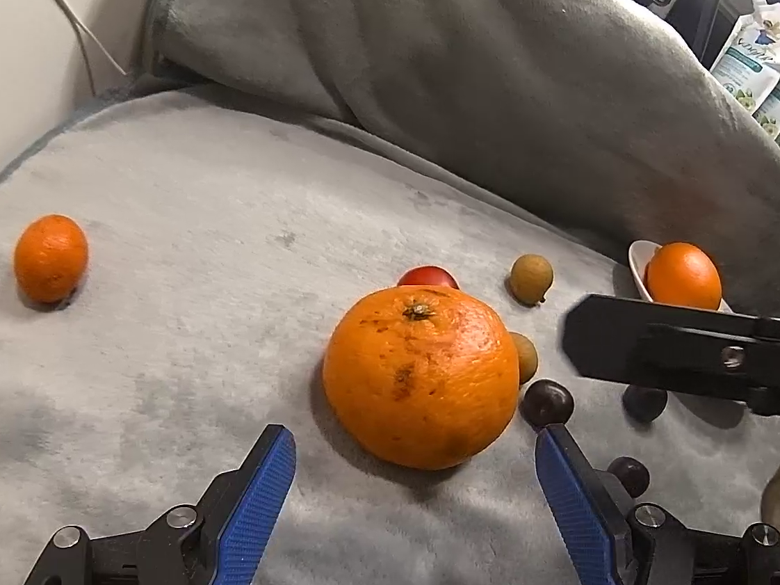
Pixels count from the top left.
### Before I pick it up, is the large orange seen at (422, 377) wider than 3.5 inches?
no

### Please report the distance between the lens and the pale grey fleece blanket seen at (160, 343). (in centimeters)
Looking through the camera, the pale grey fleece blanket seen at (160, 343) is about 14.4 centimeters away.

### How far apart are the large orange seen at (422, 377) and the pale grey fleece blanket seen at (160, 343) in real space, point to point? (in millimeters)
distance from the large orange seen at (422, 377) to the pale grey fleece blanket seen at (160, 343) is roughly 102 millimeters

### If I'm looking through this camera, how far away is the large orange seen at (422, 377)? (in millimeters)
From the lens, the large orange seen at (422, 377) is about 132 millimeters away.

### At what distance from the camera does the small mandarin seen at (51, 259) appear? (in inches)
The z-distance from the camera to the small mandarin seen at (51, 259) is 4.8 inches.

